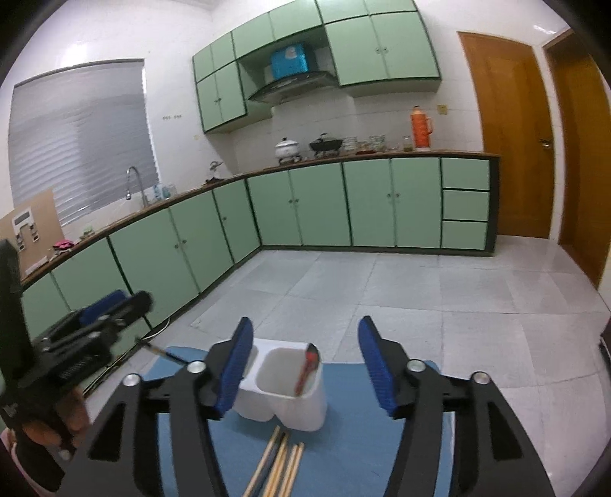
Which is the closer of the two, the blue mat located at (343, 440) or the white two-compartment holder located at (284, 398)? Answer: the white two-compartment holder
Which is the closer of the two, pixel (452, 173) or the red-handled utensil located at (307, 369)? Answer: the red-handled utensil located at (307, 369)
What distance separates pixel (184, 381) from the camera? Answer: 7.1 cm
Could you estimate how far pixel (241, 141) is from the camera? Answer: 246.5 cm
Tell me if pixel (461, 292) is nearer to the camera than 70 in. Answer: yes
